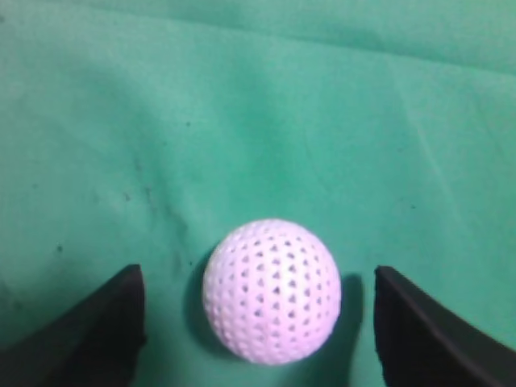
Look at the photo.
What distance lies between the white dimpled ball at column 272, row 291 and the tips of the gripper? Measure in inches. Return JSON.
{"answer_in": 0.8}

